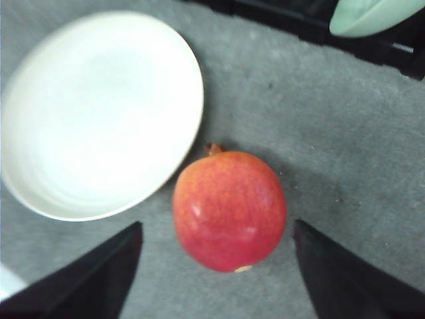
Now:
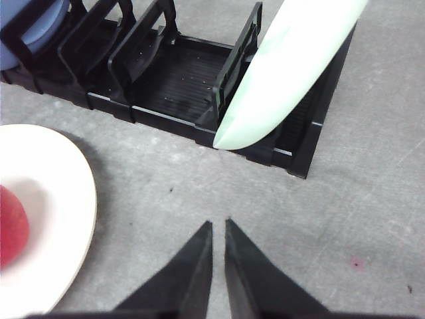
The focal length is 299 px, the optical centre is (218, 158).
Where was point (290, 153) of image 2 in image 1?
[411, 50]
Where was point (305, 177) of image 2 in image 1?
[420, 79]
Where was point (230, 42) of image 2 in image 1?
out of view
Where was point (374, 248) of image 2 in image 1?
out of view
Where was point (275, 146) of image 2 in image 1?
[397, 40]
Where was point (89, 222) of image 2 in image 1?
[196, 109]
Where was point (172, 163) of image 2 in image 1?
[272, 59]
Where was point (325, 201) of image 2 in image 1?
out of view
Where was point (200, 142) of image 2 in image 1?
[304, 37]
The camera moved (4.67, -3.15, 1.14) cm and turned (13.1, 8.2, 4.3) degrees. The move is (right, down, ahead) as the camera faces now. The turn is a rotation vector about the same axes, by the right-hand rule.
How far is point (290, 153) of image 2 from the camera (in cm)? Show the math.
Same point in image 1: (411, 50)
Lens distortion: small
With the camera's turn undone = (411, 50) rotated by (-13.1, -8.2, -4.3) degrees = (342, 117)
Parallax in x = 342 - 290 = 52 px
Pixels from centre = 342 - 218 = 124 px
Depth = (focal length * move right - pixels from centre * move ahead) / parallax = (299 * 4.67 - 124 * 1.14) / 52 = (1396.33 - 141.36) / 52 = 1254.97 / 52 = 24.1 cm
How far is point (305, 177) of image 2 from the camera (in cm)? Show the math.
Same point in image 1: (420, 79)
Lens distortion: small
With the camera's turn undone = (420, 79) rotated by (-13.1, -8.2, -4.3) degrees = (354, 141)
Parallax in x = 354 - 305 = 49 px
Pixels from centre = 354 - 218 = 136 px
Depth = (focal length * move right - pixels from centre * move ahead) / parallax = (299 * 4.67 - 136 * 1.14) / 49 = (1396.33 - 155.04) / 49 = 1241.29 / 49 = 25.3 cm
